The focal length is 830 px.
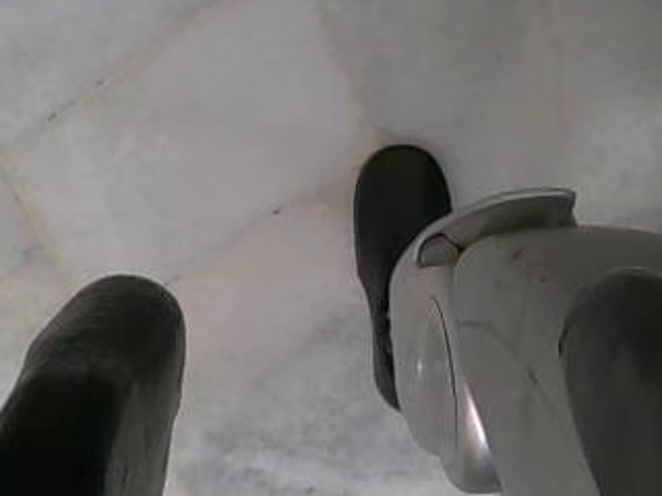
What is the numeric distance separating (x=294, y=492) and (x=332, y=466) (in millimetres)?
35

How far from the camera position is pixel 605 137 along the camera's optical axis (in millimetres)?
596

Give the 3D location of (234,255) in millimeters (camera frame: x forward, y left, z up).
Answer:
(603, 69, -7)

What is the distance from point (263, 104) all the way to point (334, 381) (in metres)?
0.207

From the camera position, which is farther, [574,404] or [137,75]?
[137,75]

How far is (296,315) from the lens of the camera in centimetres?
60.8

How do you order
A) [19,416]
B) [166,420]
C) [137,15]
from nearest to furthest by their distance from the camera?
[19,416]
[166,420]
[137,15]

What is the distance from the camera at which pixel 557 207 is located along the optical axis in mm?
342

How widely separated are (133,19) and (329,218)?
0.194 metres

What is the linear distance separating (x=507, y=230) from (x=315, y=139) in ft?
0.954

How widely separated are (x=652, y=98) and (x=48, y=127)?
0.426 m

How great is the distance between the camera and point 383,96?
59.1 cm

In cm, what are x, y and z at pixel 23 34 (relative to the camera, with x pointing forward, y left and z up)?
(58.2, 21.4, 14.8)

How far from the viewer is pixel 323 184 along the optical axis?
1.962 ft

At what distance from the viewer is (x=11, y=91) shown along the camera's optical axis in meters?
0.588

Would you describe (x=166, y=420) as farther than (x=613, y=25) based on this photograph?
No

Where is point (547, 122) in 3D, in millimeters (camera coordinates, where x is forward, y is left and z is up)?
(594, -152, 87)

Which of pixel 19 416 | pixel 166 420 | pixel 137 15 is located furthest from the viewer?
pixel 137 15

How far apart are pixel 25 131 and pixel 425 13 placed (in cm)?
29.2

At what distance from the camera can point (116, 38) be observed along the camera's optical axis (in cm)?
58.3

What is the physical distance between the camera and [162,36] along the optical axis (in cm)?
58.4

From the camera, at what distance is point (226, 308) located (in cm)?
60.8

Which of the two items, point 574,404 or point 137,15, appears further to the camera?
point 137,15
